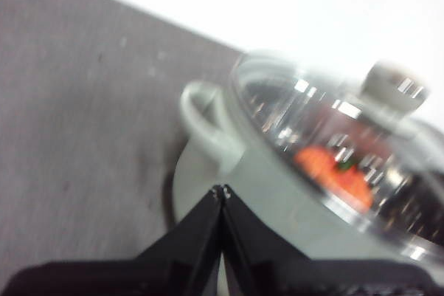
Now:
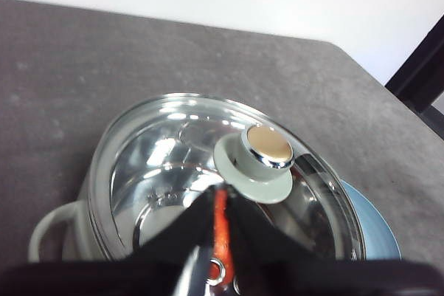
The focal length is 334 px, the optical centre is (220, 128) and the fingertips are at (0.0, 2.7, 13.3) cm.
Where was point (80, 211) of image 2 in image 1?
[219, 97]
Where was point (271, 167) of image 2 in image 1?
[406, 96]
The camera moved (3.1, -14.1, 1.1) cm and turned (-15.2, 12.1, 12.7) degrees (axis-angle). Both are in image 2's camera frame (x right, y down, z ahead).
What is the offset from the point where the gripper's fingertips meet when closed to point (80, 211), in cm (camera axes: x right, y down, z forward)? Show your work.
In image 1: (219, 97)
Lens distortion: small
Without the rotation = (219, 97) rotated by (15.2, -12.1, -12.7) degrees = (127, 11)
Parallax in y = 11 − 211 = -200 px
Pixels from centre = 11 − 128 = -117 px
Depth = (focal length × move down − pixels from centre × move ahead) / parallax = (334 × (-14.1) − (-117) × 1.1) / (-200) = (-4709.4 − (-128.7)) / (-200) = -4580.7 / (-200) = 22.9 cm
Right of the camera = (x − centre x) × depth / focal length = (80 − 220) × 22.9 / 334 = -9.6 cm
Down from the camera = (y − centre y) × depth / focal length = (211 − 128) × 22.9 / 334 = 5.7 cm
From the fingertips = (right, down, depth) − fingertips = (-9.6, 5.7, 22.9) − (0.0, 2.7, 13.3) = (-9.6, 3.0, 9.6) cm
Would closing now pinch that exact spot? no
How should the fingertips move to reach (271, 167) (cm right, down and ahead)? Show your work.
In image 1: (406, 96)
Lens distortion: small
Without the rotation = (406, 96) rotated by (15.2, -12.1, -12.7) degrees = (312, -24)
Parallax in y = -24 − 167 = -191 px
Pixels from centre = -24 − 128 = -152 px
Depth = (focal length × move down − pixels from centre × move ahead) / parallax = (334 × (-14.1) − (-152) × 1.1) / (-191) = (-4709.4 − (-167.2)) / (-191) = -4542.2 / (-191) = 23.8 cm
Right of the camera = (x − centre x) × depth / focal length = (271 − 220) × 23.8 / 334 = 3.6 cm
Down from the camera = (y − centre y) × depth / focal length = (167 − 128) × 23.8 / 334 = 2.8 cm
From the fingertips = (right, down, depth) − fingertips = (3.6, 2.8, 23.8) − (0.0, 2.7, 13.3) = (3.6, 0.1, 10.5) cm
Would closing now pinch that exact spot? no
